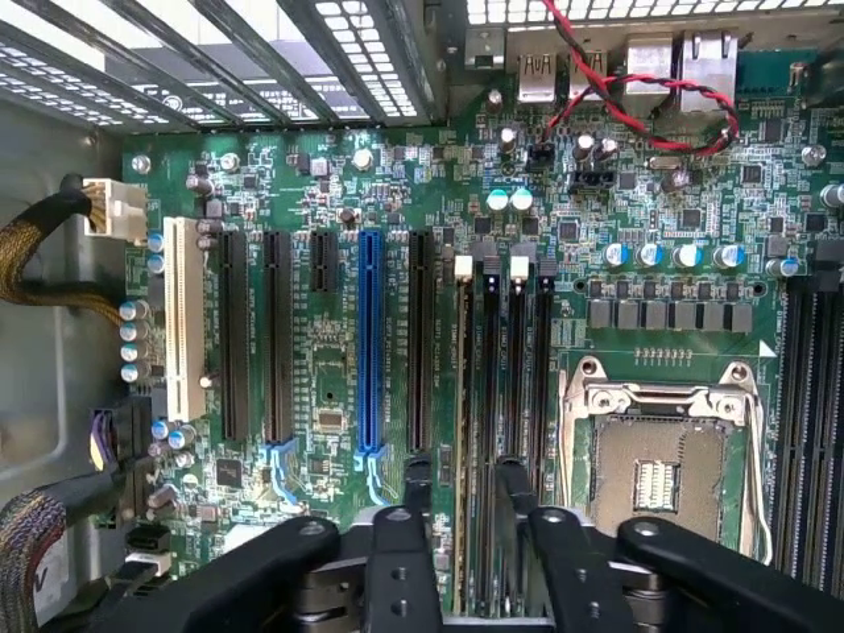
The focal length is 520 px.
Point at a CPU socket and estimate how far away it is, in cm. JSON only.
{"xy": [654, 476], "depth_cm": 20.6}
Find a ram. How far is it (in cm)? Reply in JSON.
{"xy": [466, 421], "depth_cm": 21.5}
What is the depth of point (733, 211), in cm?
19.6
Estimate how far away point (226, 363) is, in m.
0.221
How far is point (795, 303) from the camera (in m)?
0.193
